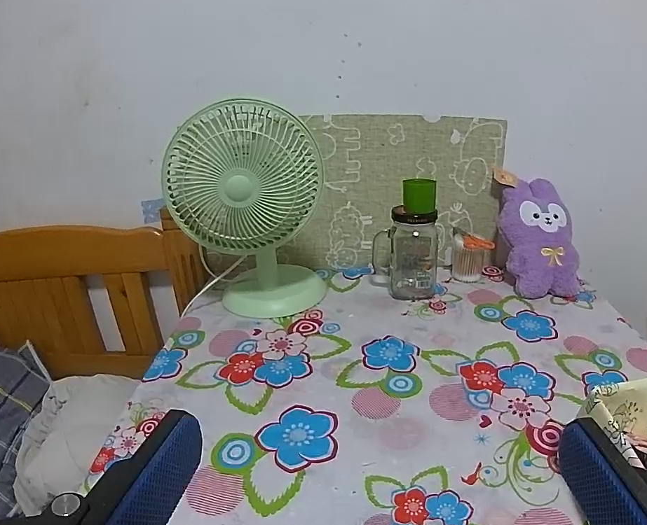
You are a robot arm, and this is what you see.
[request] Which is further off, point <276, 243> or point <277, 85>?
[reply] Between point <276, 243> and point <277, 85>, the more distant from the lens is point <277, 85>.
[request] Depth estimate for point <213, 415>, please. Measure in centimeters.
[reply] Looking through the camera, point <213, 415> is about 44.8 cm away.
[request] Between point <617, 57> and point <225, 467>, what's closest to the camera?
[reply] Of point <617, 57> and point <225, 467>, the lower depth value goes to point <225, 467>.
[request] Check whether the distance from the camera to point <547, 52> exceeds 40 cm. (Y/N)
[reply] Y.
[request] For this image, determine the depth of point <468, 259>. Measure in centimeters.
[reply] Measured from the camera, point <468, 259> is 71.4 cm away.
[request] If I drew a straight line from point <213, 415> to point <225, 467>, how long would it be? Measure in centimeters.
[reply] The straight-line distance between point <213, 415> and point <225, 467> is 8.1 cm.
